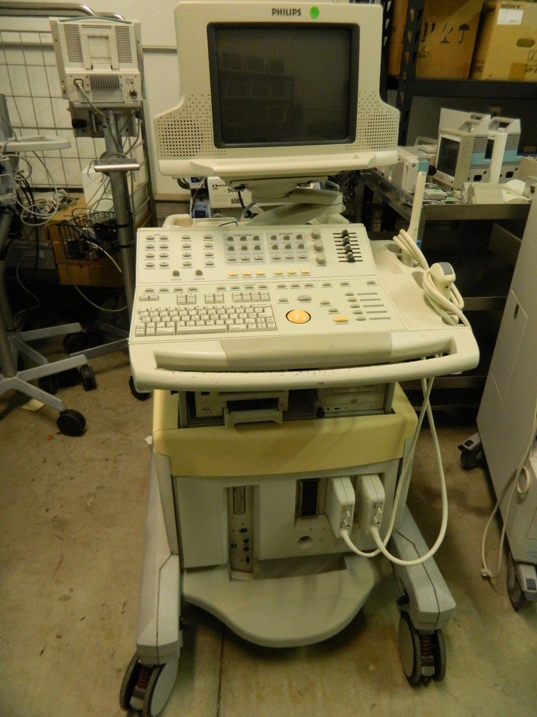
Would the handrest bar at (319, 376) be farther from the viewpoint than the monitor housing at (99, 62)? Write 1 for yes and 0 for no.
0
Would the medical device on stand at (107, 117) be farther from the viewpoint than the surface at (362, 402)? Write 1 for yes and 0 for no.
1
Would the surface at (272, 355) be farther from the viewpoint than the surface at (465, 42)? Write 1 for yes and 0 for no.
0
